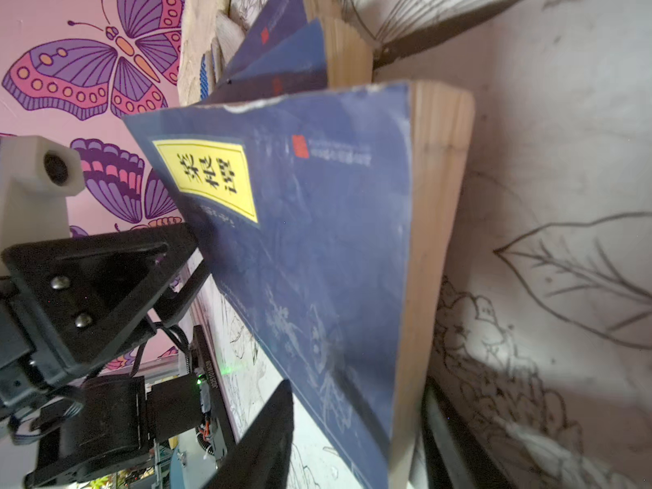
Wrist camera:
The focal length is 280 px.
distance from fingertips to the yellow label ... 109 mm
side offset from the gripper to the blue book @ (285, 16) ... 29 mm left
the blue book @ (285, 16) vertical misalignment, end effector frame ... 115 mm up
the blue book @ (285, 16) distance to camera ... 120 mm
